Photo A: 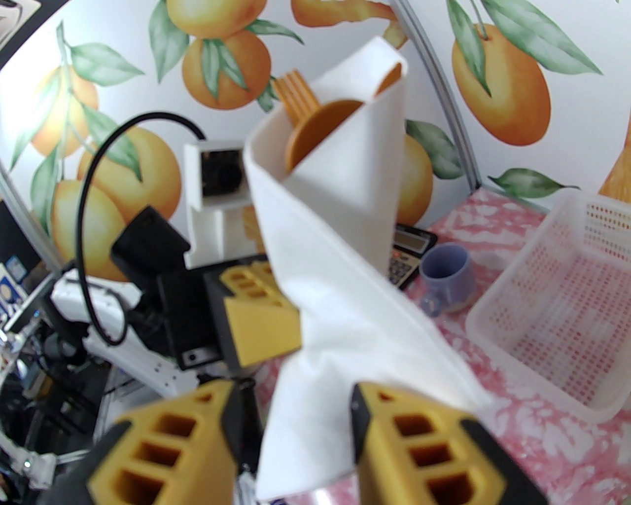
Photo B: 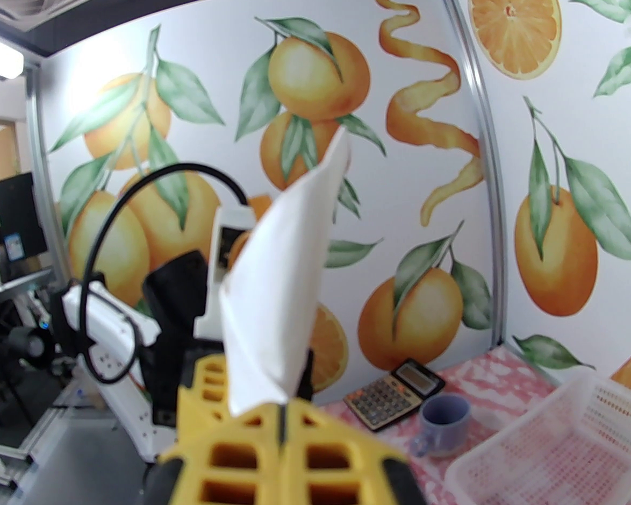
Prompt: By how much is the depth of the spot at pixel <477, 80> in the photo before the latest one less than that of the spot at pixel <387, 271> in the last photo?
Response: 9 inches

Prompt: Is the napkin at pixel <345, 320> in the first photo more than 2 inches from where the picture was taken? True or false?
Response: True

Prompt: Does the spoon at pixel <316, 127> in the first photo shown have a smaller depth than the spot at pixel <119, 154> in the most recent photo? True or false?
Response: True

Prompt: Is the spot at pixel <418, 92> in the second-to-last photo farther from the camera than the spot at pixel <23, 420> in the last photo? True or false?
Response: False

